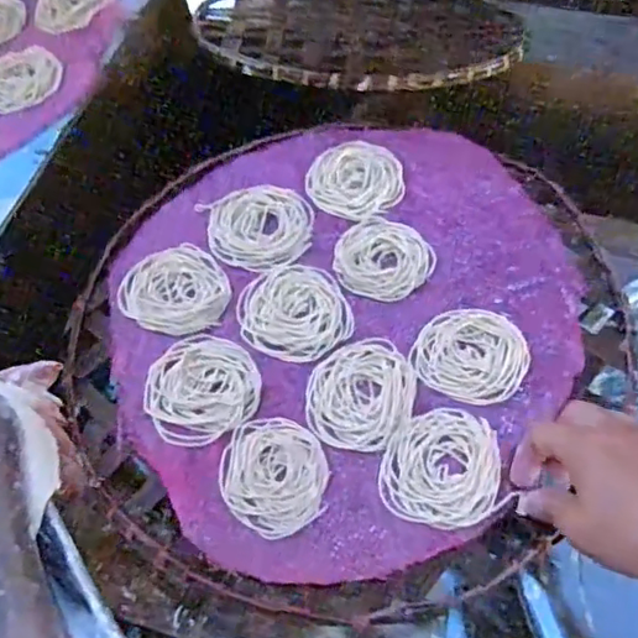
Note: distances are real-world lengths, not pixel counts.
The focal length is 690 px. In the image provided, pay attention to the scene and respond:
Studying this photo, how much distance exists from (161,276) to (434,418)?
22.6cm

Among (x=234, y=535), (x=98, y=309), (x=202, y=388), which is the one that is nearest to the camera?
(x=234, y=535)

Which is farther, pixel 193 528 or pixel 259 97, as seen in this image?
pixel 259 97

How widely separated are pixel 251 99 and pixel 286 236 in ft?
0.483

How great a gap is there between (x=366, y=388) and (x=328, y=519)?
3.55 inches

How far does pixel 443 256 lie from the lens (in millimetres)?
506

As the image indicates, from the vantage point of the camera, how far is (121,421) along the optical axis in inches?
18.13

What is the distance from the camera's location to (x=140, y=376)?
47.4 centimetres

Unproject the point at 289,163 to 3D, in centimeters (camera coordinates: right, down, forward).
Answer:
(-2.4, -12.9, 57.2)

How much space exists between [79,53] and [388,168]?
29.5cm

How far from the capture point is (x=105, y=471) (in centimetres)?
44.6

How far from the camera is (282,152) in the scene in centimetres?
58.0

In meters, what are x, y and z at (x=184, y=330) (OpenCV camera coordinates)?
(-0.095, 0.008, 0.490)

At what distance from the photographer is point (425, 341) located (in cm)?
47.1

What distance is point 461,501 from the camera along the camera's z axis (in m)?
0.408

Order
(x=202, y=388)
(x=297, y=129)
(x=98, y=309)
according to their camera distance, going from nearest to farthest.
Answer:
1. (x=202, y=388)
2. (x=98, y=309)
3. (x=297, y=129)

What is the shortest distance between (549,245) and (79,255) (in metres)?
0.349

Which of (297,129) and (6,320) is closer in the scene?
(6,320)

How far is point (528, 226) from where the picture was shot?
512 millimetres

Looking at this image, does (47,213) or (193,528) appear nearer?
(193,528)

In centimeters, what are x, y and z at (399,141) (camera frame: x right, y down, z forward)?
(6.7, -14.7, 57.2)

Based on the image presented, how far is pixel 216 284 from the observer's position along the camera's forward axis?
0.508 meters

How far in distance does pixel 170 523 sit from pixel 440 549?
0.539 ft
